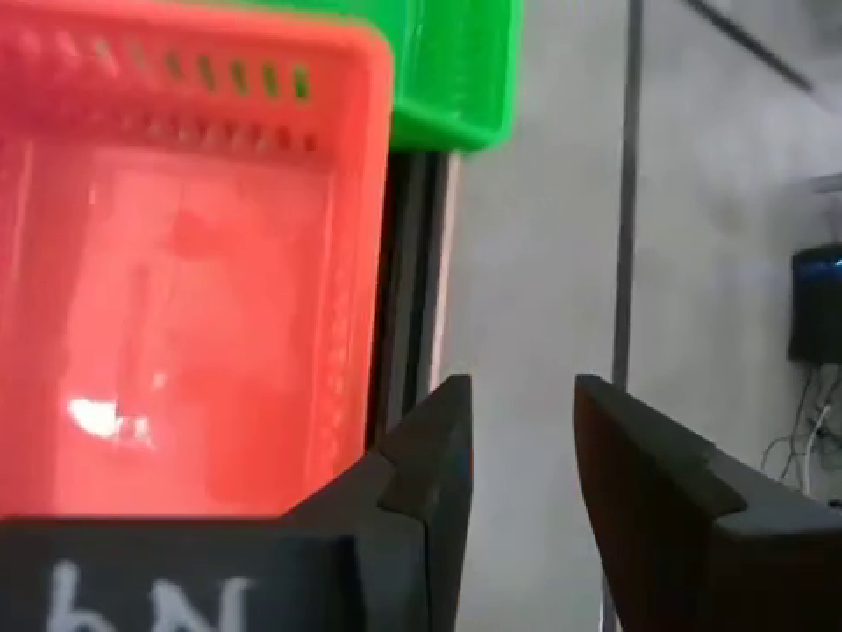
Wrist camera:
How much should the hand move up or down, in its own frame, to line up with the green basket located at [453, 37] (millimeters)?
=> 85 millimeters up
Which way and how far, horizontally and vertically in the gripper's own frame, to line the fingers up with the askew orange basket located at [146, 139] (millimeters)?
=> 121 millimeters left, 45 millimeters up
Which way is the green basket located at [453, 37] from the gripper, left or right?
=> Left
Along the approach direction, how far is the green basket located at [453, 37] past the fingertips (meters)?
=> 0.193 meters
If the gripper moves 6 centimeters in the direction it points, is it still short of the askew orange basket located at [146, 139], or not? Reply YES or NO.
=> YES
